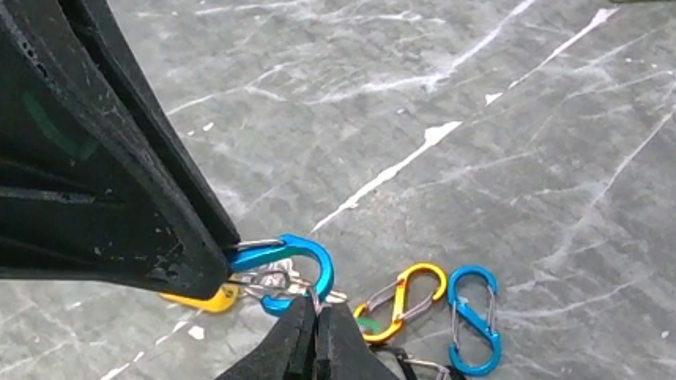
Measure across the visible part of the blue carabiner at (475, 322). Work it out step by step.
Real size ≈ 5.1 cm
Edges: (474, 265), (477, 375)
Apparent size = sqrt((477 - 474)^2 + (375 - 265)^2) = 110 px
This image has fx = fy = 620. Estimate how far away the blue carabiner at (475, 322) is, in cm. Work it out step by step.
Depth = focal length * real size / apparent size = 620 * 5.1 / 110 = 28.7 cm
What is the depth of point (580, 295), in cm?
28.1
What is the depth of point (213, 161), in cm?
35.7
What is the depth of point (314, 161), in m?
0.344
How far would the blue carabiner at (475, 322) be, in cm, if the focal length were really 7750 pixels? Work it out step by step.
Depth = focal length * real size / apparent size = 7750 * 5.1 / 110 = 359.3 cm
